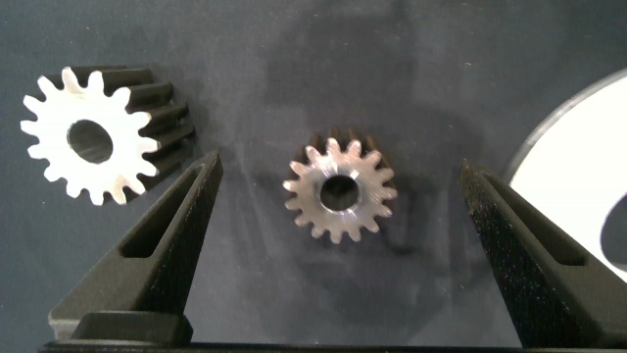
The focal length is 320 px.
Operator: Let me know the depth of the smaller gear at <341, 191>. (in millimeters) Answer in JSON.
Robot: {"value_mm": 140}
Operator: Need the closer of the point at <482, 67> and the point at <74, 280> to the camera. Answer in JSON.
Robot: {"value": "point at <482, 67>"}
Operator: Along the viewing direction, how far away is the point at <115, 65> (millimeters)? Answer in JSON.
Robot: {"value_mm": 133}
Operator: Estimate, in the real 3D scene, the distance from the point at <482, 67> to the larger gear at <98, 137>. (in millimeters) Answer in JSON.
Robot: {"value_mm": 153}
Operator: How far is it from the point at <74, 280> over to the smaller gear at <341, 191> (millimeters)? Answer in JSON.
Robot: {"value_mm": 157}
